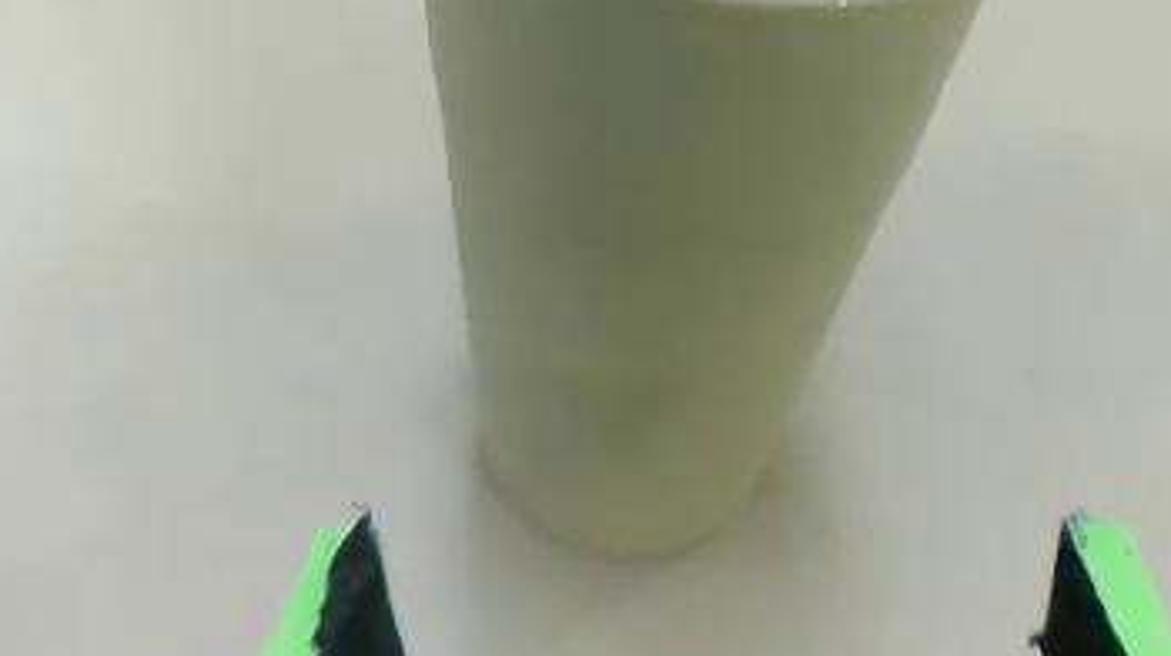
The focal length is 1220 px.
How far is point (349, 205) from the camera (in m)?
0.308
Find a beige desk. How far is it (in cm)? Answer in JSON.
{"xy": [81, 122], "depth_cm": 31.4}
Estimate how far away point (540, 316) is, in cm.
19.1
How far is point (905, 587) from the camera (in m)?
0.256
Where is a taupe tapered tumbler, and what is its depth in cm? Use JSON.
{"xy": [704, 122], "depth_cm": 14.9}
